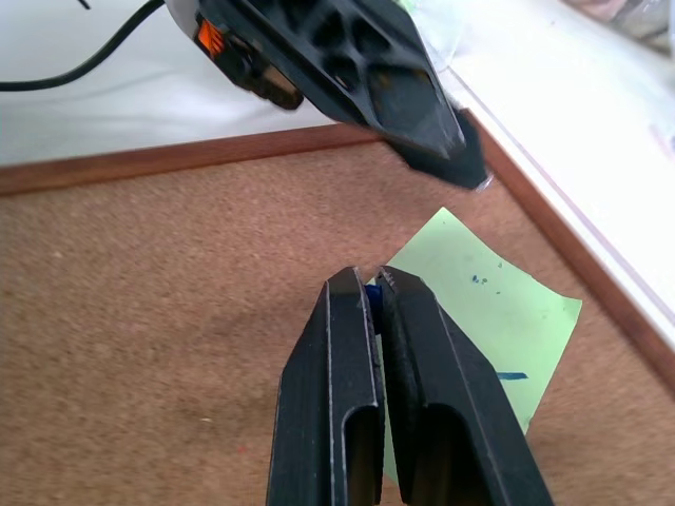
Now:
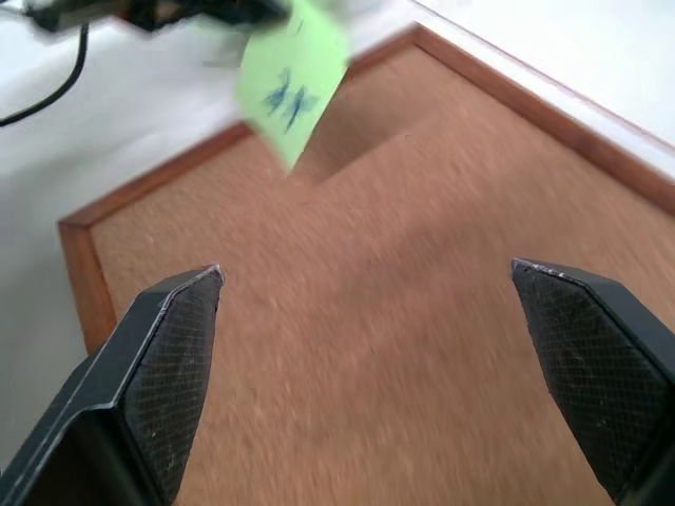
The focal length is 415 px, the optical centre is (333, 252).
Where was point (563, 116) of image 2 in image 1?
[612, 279]
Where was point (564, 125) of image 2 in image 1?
[612, 291]
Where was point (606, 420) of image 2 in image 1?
on the gripper
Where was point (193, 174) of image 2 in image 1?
[151, 183]
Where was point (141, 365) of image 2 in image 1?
on the gripper
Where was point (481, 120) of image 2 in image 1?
[521, 249]
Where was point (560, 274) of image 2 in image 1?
on the gripper
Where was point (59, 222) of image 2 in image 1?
out of view
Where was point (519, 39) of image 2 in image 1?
[566, 168]
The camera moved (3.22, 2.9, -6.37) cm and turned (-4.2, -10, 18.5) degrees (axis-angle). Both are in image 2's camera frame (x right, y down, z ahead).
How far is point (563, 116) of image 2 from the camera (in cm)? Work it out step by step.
Same point in image 1: (612, 279)
Lens distortion: small
With the camera's turn undone = (612, 279) rotated by (4.2, 10, -18.5) degrees = (721, 134)
Parallax in x = 721 - 563 = 158 px
Pixels from centre = 721 - 333 = 388 px
Depth = (focal length * move right - pixels from centre * move ahead) / parallax = (415 * 3.22 - 388 * (-6.37)) / 158 = (1336.3 - (-2471.56)) / 158 = 3807.86 / 158 = 24.1 cm
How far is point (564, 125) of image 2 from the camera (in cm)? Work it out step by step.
Same point in image 1: (612, 291)
Lens distortion: small
With the camera's turn undone = (612, 291) rotated by (4.2, 10, -18.5) degrees = (725, 147)
Parallax in x = 725 - 564 = 161 px
Pixels from centre = 725 - 333 = 392 px
Depth = (focal length * move right - pixels from centre * move ahead) / parallax = (415 * 3.22 - 392 * (-6.37)) / 161 = (1336.3 - (-2497.04)) / 161 = 3833.34 / 161 = 23.8 cm
